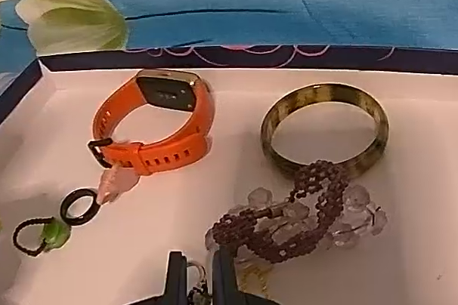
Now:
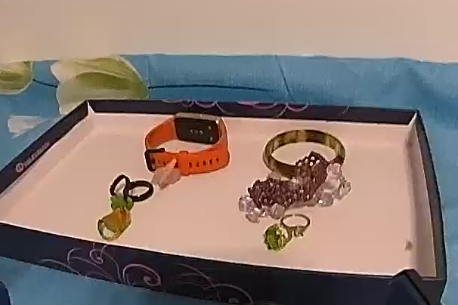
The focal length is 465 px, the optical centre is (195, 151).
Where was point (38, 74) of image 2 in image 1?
[4, 17]
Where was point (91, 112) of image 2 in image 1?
[47, 73]
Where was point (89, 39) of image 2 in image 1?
out of view
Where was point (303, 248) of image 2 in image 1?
out of view
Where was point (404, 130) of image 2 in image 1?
out of view
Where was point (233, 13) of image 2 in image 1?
out of view
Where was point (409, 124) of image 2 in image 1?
out of view
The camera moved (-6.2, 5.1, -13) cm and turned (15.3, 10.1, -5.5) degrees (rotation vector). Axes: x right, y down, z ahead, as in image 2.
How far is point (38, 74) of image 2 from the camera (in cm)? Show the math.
Match in image 1: (4, 17)
Lens distortion: too large to triangulate
Depth by eye: about 53.0 cm
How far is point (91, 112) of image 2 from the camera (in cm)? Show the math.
Match in image 1: (47, 73)
Lens distortion: too large to triangulate
Depth by eye: about 43.3 cm
